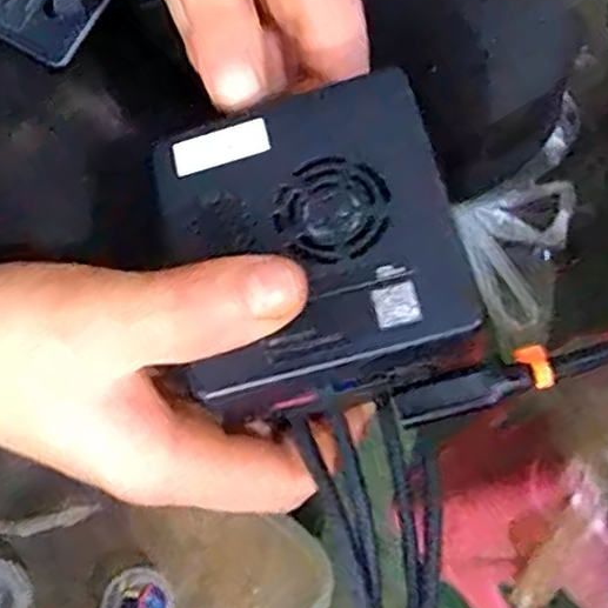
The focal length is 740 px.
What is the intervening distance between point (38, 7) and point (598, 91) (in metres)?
0.629

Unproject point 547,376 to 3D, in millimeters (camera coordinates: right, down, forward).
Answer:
(60, 18, 189)

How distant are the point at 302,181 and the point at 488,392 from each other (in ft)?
0.232

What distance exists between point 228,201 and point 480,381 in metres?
0.078

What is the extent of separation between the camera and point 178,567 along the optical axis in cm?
47.3

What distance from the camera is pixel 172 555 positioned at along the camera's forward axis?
47.6 cm

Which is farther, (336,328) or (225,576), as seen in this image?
(225,576)

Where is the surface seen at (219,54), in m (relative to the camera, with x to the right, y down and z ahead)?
(-0.024, -0.071, 0.204)

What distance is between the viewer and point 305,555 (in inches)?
18.86

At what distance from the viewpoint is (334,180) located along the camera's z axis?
7.44 inches

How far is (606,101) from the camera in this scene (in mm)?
754

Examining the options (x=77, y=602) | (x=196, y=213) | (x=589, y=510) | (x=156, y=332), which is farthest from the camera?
(x=77, y=602)

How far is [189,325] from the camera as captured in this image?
165 mm

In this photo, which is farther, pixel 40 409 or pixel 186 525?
pixel 186 525

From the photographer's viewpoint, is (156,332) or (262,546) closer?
(156,332)

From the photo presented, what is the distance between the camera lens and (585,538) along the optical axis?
359 mm

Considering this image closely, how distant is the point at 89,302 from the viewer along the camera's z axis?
0.173m

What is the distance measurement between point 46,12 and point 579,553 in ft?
1.105

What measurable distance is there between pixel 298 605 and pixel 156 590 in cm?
8.8

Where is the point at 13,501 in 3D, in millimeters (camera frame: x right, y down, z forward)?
(-190, 128, 477)

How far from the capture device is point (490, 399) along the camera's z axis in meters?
0.188

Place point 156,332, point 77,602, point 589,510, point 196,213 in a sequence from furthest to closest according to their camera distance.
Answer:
1. point 77,602
2. point 589,510
3. point 196,213
4. point 156,332
